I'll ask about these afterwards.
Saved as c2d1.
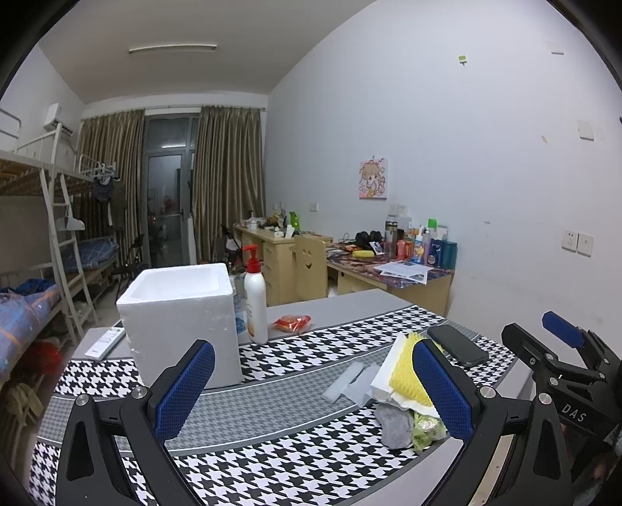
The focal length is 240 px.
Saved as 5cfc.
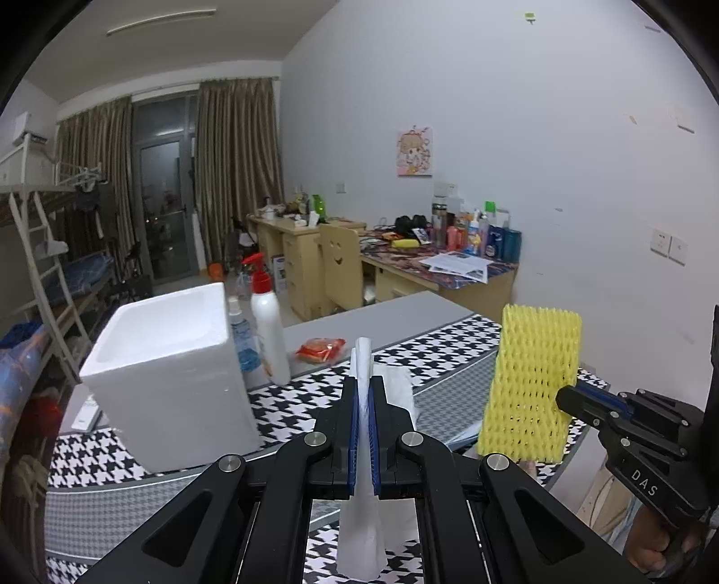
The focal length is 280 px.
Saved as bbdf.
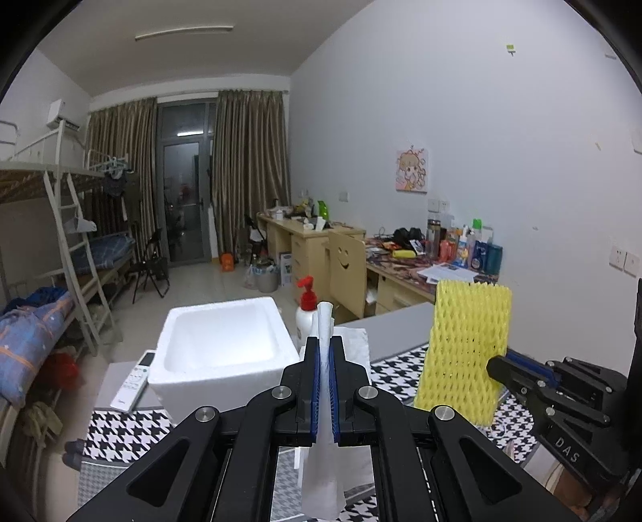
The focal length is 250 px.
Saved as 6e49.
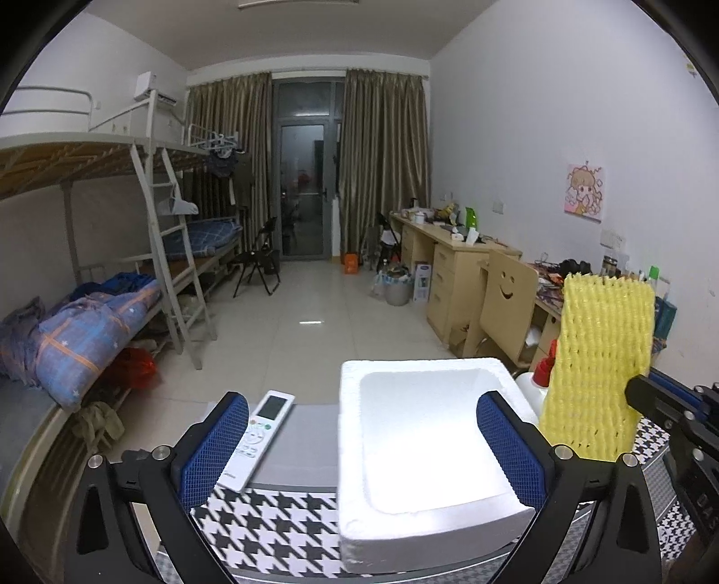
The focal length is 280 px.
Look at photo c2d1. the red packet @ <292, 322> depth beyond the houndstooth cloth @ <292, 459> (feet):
1
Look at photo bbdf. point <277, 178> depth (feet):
12
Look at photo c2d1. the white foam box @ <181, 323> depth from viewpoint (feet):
1
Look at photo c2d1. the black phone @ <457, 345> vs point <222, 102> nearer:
black phone @ <457, 345>
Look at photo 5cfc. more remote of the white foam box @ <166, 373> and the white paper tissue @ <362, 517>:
white foam box
